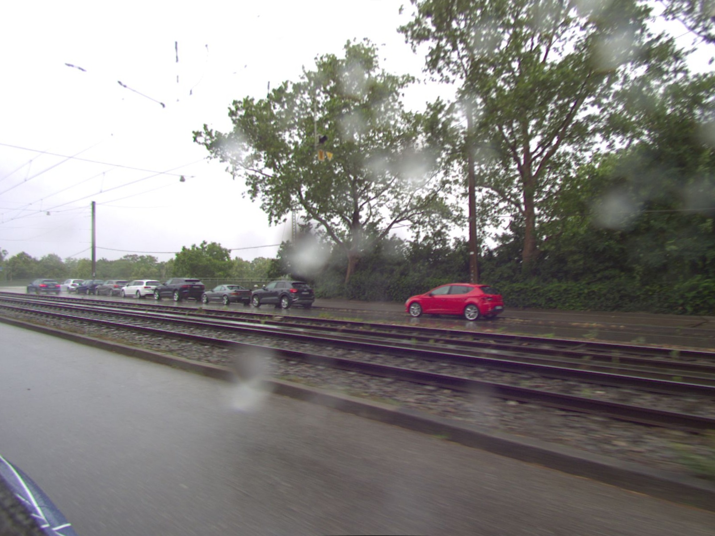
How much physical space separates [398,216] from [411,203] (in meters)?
1.65

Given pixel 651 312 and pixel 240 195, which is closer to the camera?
pixel 651 312

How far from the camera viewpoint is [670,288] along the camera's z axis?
17.6 meters

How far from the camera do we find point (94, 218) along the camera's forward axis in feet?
203

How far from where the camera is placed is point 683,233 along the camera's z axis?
1758cm

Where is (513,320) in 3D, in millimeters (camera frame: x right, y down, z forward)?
(6336, 2068, 17839)

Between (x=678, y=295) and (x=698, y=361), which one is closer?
(x=698, y=361)

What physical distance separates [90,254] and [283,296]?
48872mm

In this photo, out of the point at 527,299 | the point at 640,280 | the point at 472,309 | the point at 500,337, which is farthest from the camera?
the point at 527,299

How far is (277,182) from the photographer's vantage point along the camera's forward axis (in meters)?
24.5

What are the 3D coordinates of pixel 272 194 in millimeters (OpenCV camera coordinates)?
(-5431, -4650, 29049)

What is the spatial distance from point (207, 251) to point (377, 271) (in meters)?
34.1

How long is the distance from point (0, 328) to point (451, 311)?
14.8m

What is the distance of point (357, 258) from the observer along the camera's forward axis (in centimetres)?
3089

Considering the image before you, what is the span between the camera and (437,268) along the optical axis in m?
27.0

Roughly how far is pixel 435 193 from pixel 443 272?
760 centimetres

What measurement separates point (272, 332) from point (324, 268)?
68.6ft

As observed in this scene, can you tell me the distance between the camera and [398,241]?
28864 mm

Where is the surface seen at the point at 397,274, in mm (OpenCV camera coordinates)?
(2484, 359, 27380)

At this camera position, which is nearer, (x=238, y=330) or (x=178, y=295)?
(x=238, y=330)

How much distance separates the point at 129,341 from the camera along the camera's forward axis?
9.77 metres

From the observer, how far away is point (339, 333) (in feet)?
36.3

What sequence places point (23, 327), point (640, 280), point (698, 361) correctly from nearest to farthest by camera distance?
point (698, 361) < point (23, 327) < point (640, 280)
